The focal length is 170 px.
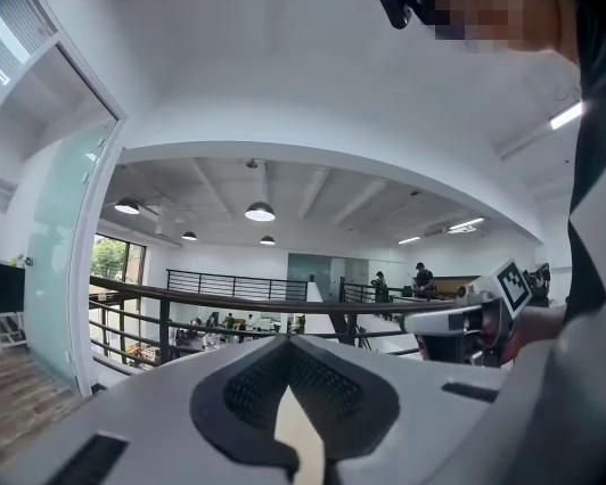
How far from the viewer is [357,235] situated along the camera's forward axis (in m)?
7.156

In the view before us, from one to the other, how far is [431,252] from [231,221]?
835.1 cm

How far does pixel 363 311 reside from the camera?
3.740ft

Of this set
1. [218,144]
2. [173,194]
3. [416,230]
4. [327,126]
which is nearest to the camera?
[218,144]

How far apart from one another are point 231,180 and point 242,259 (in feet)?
10.360

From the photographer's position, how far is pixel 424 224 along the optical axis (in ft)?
20.040

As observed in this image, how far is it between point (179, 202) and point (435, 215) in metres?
8.546

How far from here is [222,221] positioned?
6.274 metres

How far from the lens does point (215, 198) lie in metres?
4.602

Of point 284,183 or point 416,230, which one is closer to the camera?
point 284,183

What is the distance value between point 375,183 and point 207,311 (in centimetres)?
830.6

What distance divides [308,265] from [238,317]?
4.000m

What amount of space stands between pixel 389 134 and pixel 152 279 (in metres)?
7.314

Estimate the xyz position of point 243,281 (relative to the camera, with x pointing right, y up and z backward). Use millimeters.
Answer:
(-2286, -1501, -6218)

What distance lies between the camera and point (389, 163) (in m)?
1.372

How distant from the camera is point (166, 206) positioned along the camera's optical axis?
3.374 metres

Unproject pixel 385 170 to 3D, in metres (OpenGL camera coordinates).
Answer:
(0.757, 0.665, -1.459)

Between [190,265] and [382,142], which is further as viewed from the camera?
[190,265]

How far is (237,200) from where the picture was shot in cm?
520.9

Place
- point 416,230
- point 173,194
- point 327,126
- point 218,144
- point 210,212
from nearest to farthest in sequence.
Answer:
point 218,144, point 327,126, point 173,194, point 210,212, point 416,230

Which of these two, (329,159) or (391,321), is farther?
(391,321)

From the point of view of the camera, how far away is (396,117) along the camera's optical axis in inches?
60.42

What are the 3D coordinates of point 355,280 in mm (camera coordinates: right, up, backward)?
(2264, -1601, -7074)
